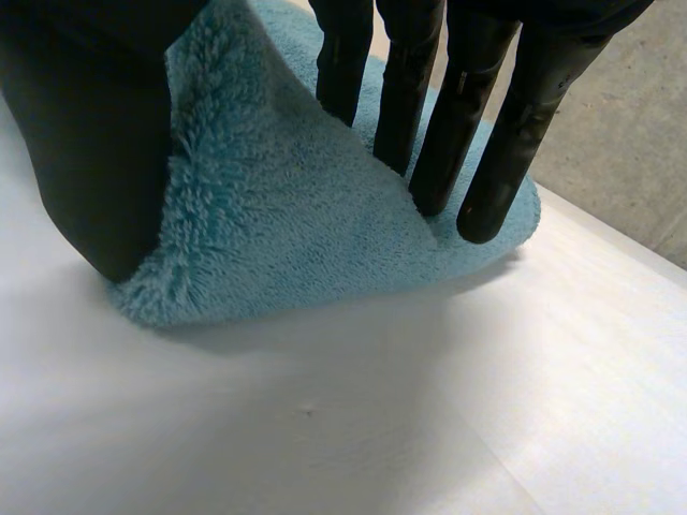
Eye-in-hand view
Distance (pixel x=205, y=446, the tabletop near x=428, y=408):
5.8 centimeters
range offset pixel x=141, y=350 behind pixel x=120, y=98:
3.0 centimeters
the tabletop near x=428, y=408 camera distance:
11.1 centimeters
